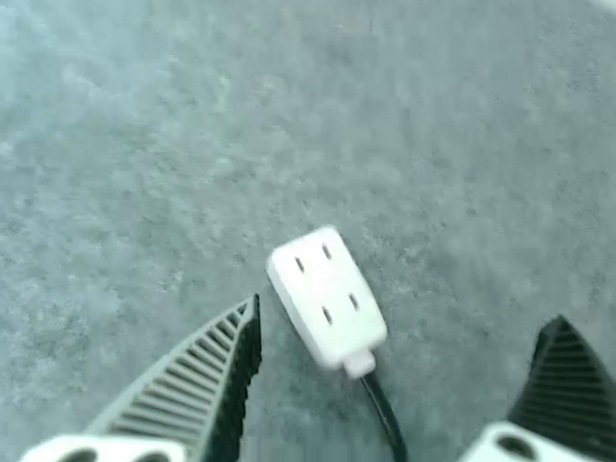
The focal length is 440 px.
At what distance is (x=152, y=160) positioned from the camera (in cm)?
16.1

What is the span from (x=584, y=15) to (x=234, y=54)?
164mm

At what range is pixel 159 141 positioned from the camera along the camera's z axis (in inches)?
6.40

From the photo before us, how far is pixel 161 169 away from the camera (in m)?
0.161

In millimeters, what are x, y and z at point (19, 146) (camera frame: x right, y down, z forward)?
(-98, -28, 154)

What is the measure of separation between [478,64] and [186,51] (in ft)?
0.397

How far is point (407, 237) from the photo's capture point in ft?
0.567

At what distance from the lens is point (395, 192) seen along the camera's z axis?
0.573 feet

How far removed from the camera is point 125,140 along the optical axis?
16.1cm

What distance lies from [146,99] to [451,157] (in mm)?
122

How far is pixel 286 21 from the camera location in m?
0.174

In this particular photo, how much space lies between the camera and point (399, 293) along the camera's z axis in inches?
6.68

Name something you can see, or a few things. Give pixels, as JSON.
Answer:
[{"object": "outlet socket", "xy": [326, 297]}]

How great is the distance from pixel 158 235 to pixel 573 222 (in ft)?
0.555

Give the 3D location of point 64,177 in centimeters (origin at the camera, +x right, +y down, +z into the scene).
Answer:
(-8.3, -1.8, 15.5)
